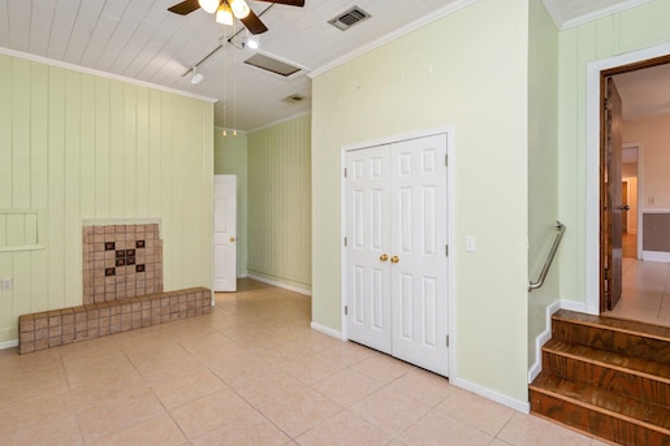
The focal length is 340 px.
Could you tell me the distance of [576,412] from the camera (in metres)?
2.17

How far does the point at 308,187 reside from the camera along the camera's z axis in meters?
5.90

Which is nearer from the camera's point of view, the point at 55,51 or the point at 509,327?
the point at 509,327

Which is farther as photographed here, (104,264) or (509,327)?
(104,264)

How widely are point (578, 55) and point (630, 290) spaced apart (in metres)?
2.73

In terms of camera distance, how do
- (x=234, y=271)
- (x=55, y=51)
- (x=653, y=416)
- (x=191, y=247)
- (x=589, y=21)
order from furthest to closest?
(x=234, y=271), (x=191, y=247), (x=55, y=51), (x=589, y=21), (x=653, y=416)

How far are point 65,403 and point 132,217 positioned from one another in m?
2.51

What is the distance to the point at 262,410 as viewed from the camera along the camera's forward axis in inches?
101

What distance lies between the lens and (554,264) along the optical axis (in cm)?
296

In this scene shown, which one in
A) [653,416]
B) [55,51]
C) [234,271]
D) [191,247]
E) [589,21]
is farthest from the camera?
[234,271]

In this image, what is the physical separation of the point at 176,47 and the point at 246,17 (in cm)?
179

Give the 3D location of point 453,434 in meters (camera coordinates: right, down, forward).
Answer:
(0.78, 1.39, 2.20)

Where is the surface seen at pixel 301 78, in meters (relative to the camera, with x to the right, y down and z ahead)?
(-0.42, -1.87, 4.42)

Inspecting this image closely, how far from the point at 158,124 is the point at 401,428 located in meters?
4.75

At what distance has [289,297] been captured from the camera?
5898 mm

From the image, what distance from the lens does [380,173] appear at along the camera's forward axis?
340cm

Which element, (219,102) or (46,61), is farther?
(219,102)

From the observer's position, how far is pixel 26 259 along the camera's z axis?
405 cm

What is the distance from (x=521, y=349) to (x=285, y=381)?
1.91m

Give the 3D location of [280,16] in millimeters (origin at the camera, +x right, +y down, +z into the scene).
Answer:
(-468, -1825, 3013)

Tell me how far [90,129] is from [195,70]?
1.49m

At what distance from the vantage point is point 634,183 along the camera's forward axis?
867 centimetres

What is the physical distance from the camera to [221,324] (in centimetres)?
452
